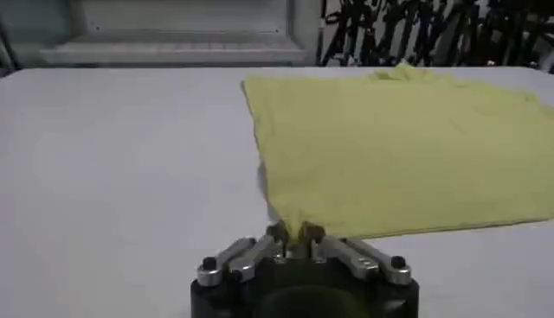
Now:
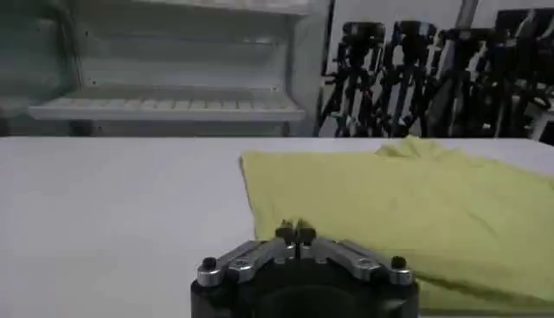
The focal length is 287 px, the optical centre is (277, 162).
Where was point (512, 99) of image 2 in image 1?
[522, 36]
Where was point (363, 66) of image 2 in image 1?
[365, 2]
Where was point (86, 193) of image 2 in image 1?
[112, 107]
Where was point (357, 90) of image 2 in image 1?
[360, 27]
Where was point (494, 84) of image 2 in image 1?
[506, 18]
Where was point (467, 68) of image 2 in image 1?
[477, 2]
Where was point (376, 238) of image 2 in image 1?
[358, 133]
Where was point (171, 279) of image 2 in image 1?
[189, 156]
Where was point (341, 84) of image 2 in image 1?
[344, 24]
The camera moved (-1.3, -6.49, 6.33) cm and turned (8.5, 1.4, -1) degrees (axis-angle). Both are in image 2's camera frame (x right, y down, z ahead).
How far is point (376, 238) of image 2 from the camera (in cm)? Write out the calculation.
Same point in image 1: (358, 133)
Lens distortion: small
Without the rotation = (358, 133) rotated by (-8.5, -1.4, 1) degrees = (350, 177)
Disparity in y = 177 − 238 = -61 px
Pixels from centre = 177 − 162 = 15 px
Depth = (focal length × move down − pixels from centre × move ahead) ÷ disparity = (287 × (-6.49) − 15 × 6.33) ÷ (-61) = (-1862.63 − 94.95) ÷ (-61) = -1957.58 ÷ (-61) = 32.1 cm
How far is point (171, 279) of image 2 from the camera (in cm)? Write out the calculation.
Same point in image 1: (189, 156)
Lens distortion: small
Without the rotation = (189, 156) rotated by (-8.5, -1.4, 1) degrees = (180, 197)
Disparity in y = 197 − 279 = -82 px
Pixels from centre = 197 − 162 = 35 px
Depth = (focal length × move down − pixels from centre × move ahead) ÷ disparity = (287 × (-6.49) − 35 × 6.33) ÷ (-82) = (-1862.63 − 221.55) ÷ (-82) = -2084.18 ÷ (-82) = 25.4 cm
